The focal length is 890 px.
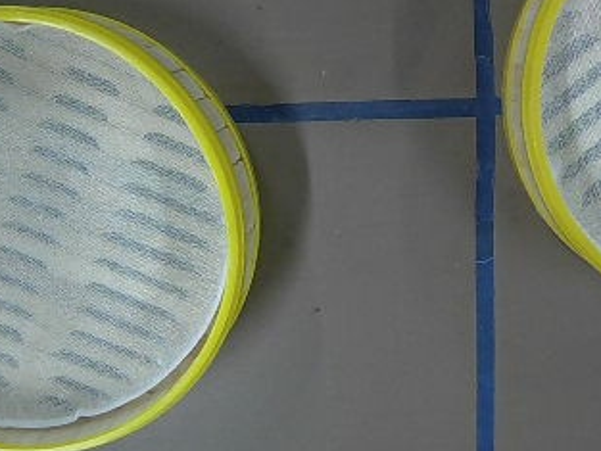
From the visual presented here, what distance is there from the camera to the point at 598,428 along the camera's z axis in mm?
496

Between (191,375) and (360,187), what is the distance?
133mm

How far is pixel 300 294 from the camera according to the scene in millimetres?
494

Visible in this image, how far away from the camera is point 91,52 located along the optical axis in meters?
0.451

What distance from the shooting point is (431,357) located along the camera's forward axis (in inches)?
19.52

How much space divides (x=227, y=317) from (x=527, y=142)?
0.165 m

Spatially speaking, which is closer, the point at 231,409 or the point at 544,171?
the point at 544,171

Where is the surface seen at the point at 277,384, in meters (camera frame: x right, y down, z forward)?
(-0.013, 0.089, 0.505)

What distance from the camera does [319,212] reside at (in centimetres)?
48.6

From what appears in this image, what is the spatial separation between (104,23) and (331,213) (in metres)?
0.151

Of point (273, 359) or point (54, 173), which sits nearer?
point (54, 173)

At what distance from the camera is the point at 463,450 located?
0.503 meters

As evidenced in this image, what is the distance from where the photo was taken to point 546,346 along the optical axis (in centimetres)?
49.0

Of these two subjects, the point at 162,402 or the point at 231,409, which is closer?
the point at 162,402

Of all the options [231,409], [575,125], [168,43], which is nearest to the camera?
[575,125]

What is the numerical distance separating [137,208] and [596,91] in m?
0.241

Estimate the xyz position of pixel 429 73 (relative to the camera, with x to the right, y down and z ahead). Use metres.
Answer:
(0.068, -0.081, 0.469)

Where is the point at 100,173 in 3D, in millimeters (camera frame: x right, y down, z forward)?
(-101, -26, 462)

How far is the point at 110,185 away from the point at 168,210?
0.032 meters

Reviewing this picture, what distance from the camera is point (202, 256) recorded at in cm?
46.4

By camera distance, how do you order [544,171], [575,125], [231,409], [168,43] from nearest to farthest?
1. [544,171]
2. [575,125]
3. [168,43]
4. [231,409]

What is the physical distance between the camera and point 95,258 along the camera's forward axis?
1.543ft

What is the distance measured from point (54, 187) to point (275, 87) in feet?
0.406
